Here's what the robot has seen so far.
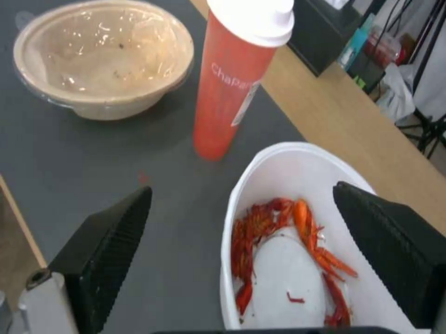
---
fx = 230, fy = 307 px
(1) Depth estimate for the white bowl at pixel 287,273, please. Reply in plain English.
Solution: As far as I can tell, the white bowl at pixel 287,273 is 30.3 cm from the camera.
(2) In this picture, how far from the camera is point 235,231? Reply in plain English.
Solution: From the lens, point 235,231 is about 28.7 cm away.
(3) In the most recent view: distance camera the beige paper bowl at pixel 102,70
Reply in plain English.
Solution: Along the camera's viewing axis, the beige paper bowl at pixel 102,70 is 33.3 cm out.
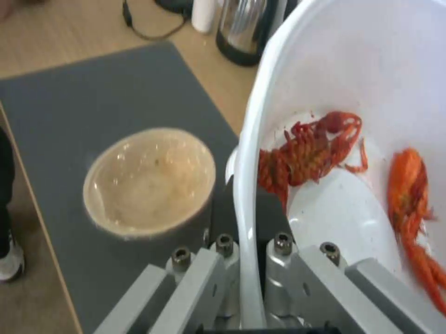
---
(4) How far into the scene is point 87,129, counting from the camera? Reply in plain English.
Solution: The picture puts point 87,129 at a depth of 44.8 cm.
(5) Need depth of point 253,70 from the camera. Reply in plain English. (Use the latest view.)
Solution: The z-distance from the camera to point 253,70 is 71.1 cm.
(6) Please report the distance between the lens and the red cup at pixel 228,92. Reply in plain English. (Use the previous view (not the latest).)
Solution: Along the camera's viewing axis, the red cup at pixel 228,92 is 24.5 cm out.
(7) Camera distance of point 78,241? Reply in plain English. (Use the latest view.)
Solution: Looking through the camera, point 78,241 is about 35.7 cm away.
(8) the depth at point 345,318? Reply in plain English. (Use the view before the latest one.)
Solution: From where the picture was taken, point 345,318 is about 28.6 cm away.
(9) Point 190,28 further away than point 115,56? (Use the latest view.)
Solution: Yes.
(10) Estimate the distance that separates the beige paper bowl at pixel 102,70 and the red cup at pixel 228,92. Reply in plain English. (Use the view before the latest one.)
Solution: From the beige paper bowl at pixel 102,70 to the red cup at pixel 228,92 it is 21.2 cm.
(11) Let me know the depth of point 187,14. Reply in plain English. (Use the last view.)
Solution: The picture puts point 187,14 at a depth of 72.7 cm.
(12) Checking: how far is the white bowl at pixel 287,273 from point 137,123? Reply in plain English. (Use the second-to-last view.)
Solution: Taking depth into account, the white bowl at pixel 287,273 and point 137,123 are 26.6 cm apart.
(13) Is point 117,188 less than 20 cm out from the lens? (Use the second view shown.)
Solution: No.
